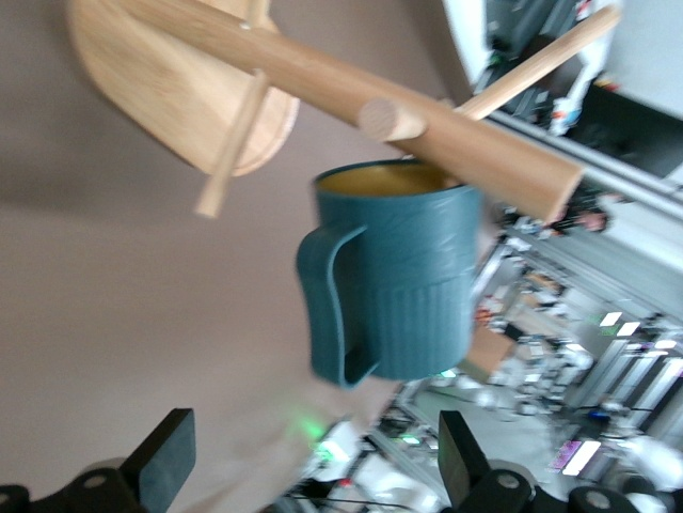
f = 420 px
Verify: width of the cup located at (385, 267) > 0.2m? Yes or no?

No.

